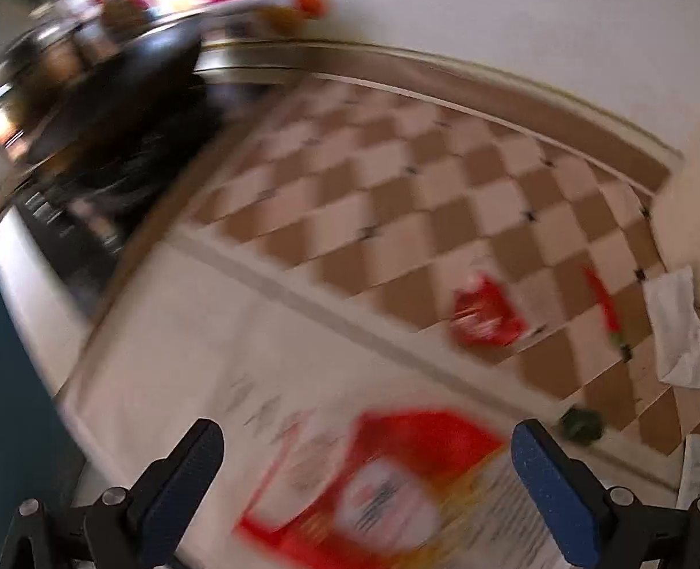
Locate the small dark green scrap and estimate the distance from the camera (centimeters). <581, 424>, 19.8 centimeters
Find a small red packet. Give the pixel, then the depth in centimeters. <484, 311>, 26.0 centimeters
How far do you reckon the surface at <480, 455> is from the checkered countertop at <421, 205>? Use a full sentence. The surface at <480, 455> and the checkered countertop at <421, 205> sit about 22.6 centimeters from each other.
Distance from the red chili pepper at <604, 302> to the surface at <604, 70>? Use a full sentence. The surface at <604, 70> and the red chili pepper at <604, 302> sit about 25.8 centimeters from each other.
